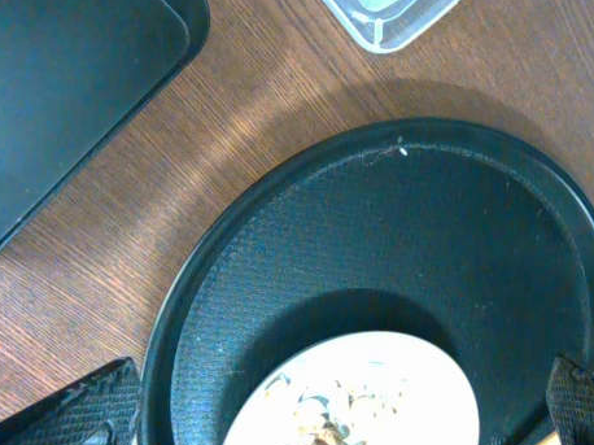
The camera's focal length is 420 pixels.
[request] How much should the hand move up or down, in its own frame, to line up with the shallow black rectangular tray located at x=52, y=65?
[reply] The gripper should go 0.054 m up.
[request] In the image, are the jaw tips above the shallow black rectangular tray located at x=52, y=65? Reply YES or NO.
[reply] NO.
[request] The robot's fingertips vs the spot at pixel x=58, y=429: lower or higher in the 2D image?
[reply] The robot's fingertips are higher in the 2D image.
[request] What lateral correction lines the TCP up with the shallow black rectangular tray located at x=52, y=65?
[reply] Approximately 0.148 m left.
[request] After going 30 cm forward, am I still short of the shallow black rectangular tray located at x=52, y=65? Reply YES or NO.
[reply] NO
